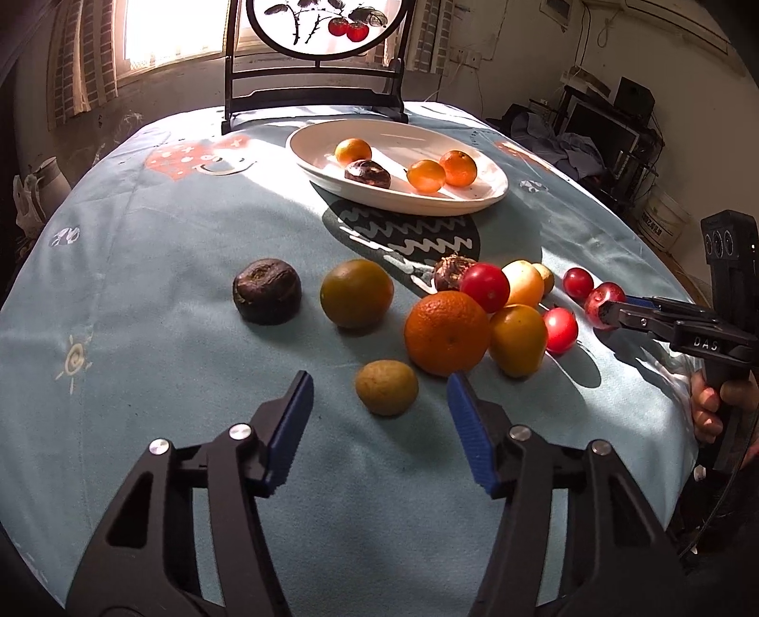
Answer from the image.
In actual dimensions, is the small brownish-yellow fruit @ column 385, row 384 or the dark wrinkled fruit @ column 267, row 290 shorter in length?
The small brownish-yellow fruit.
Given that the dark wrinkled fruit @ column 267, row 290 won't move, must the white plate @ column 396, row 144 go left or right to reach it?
Left.
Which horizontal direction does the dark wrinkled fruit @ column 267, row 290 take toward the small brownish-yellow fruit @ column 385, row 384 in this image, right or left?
Right.
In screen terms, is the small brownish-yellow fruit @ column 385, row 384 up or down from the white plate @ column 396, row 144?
Down.
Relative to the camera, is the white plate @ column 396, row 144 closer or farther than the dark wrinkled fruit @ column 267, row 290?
Farther.
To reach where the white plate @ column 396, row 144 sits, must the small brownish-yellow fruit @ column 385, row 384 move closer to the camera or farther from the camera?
Farther.
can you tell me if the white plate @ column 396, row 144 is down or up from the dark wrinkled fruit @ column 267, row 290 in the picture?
Up.
